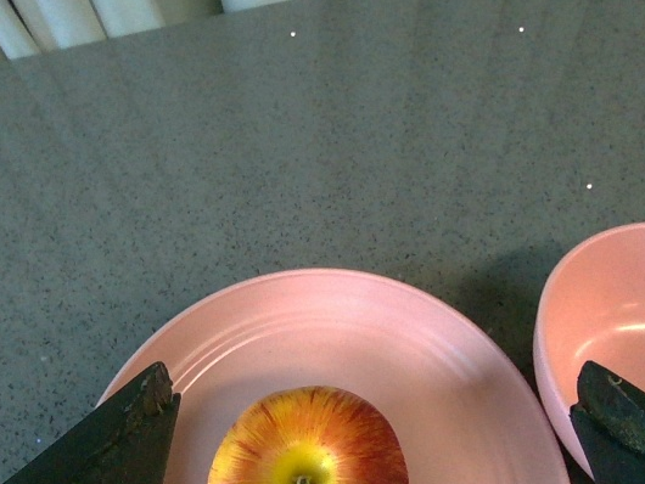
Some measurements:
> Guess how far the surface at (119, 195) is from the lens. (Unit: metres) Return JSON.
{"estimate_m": 0.327}
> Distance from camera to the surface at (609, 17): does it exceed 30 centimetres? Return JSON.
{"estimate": true}
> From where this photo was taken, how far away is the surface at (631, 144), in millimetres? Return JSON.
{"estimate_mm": 337}
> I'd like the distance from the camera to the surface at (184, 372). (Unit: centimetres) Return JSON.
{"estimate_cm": 22.7}
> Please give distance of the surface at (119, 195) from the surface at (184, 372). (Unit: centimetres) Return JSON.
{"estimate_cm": 15.4}
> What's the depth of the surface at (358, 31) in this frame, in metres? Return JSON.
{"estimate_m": 0.445}
